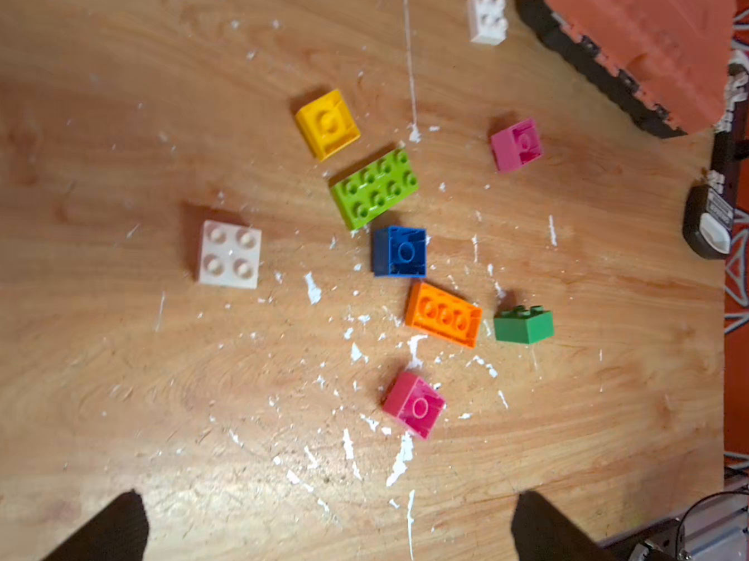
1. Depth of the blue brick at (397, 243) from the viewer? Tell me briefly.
The distance between the lens and the blue brick at (397, 243) is 270 millimetres.
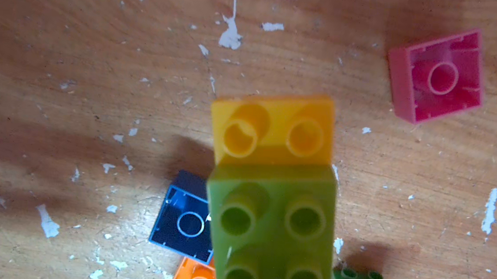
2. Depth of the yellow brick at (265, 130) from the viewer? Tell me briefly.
The distance between the lens and the yellow brick at (265, 130) is 73 millimetres.
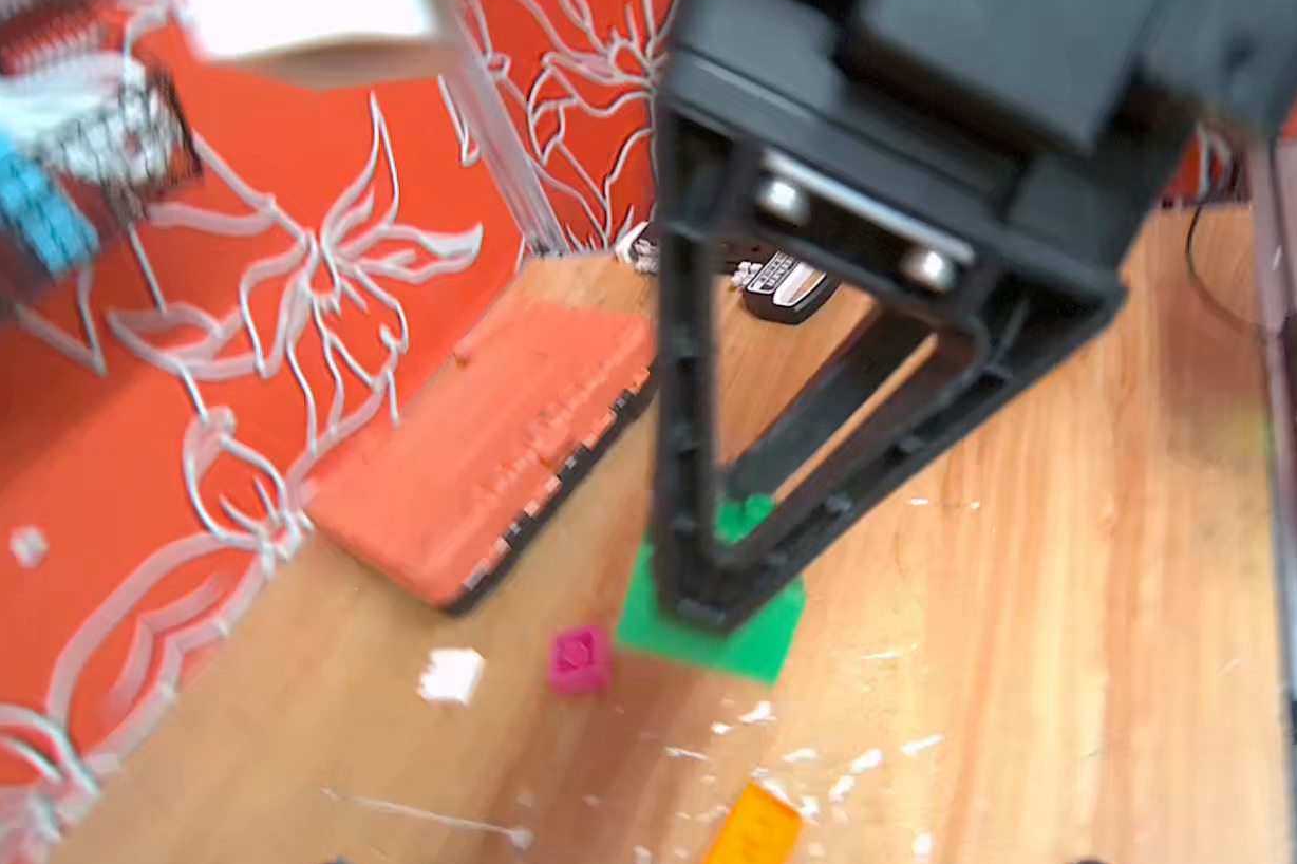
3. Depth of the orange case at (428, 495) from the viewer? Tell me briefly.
The distance between the lens and the orange case at (428, 495) is 516 millimetres.
